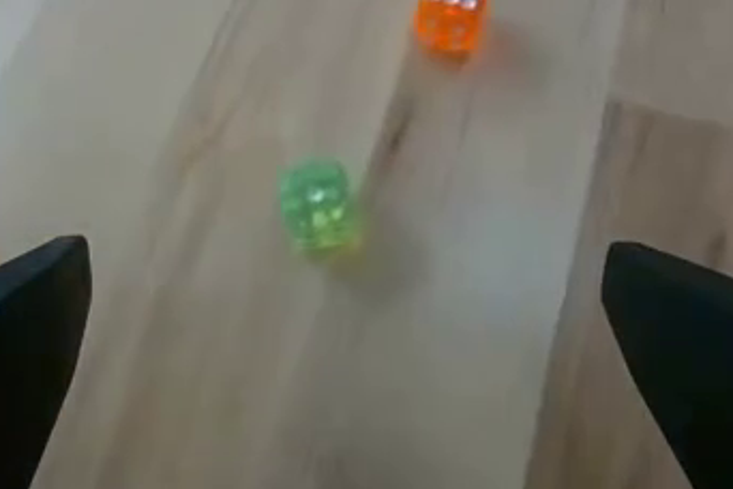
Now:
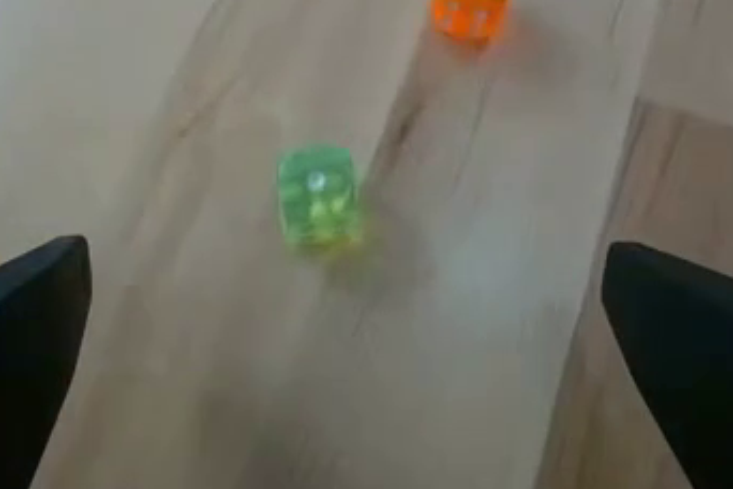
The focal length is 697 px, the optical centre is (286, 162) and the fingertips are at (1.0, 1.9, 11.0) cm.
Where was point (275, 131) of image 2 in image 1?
[278, 148]
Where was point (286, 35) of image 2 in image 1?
[282, 59]
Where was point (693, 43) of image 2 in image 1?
[659, 44]
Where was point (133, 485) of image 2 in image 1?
[162, 482]
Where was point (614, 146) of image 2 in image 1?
[589, 146]
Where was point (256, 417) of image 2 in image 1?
[269, 414]
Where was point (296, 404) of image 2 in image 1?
[307, 400]
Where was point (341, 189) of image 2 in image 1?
[338, 200]
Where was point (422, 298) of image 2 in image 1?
[419, 296]
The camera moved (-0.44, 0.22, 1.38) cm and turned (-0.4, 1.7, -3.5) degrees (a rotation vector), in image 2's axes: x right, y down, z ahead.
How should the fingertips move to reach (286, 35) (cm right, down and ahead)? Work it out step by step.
In image 1: (282, 59)
Lens distortion: small
Without the rotation = (282, 59) rotated by (0.4, -1.7, 3.5) degrees = (268, 53)
Parallax in x = 268 - 286 = -18 px
Pixels from centre = 268 - 286 = -18 px
Depth = (focal length * move right - pixels from centre * move ahead) / parallax = (697 * (-0.44) - (-18) * 1.38) / (-18) = (-306.68 - (-24.84)) / (-18) = -281.84 / (-18) = 15.7 cm
Right of the camera = (x - centre x) * depth / focal length = (286 - 286) * 15.7 / 697 = 0.0 cm
Down from the camera = (y - centre y) * depth / focal length = (35 - 162) * 15.7 / 697 = -2.9 cm
From the fingertips = (right, down, depth) - fingertips = (0.0, -2.9, 15.7) - (1.0, 1.9, 11.0) = (-1.0, -4.8, 4.7) cm
Between the fingers? no
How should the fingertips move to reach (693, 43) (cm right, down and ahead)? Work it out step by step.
In image 1: (659, 44)
Lens distortion: small
Without the rotation = (659, 44) rotated by (0.4, -1.7, 3.5) degrees = (640, 63)
Parallax in x = 640 - 693 = -53 px
Pixels from centre = 640 - 286 = 354 px
Depth = (focal length * move right - pixels from centre * move ahead) / parallax = (697 * (-0.44) - 354 * 1.38) / (-53) = (-306.68 - 488.52) / (-53) = -795.2 / (-53) = 15.0 cm
Right of the camera = (x - centre x) * depth / focal length = (693 - 286) * 15.0 / 697 = 8.8 cm
Down from the camera = (y - centre y) * depth / focal length = (43 - 162) * 15.0 / 697 = -2.6 cm
From the fingertips = (right, down, depth) - fingertips = (8.8, -2.6, 15.0) - (1.0, 1.9, 11.0) = (7.8, -4.5, 4.0) cm
Between the fingers? no
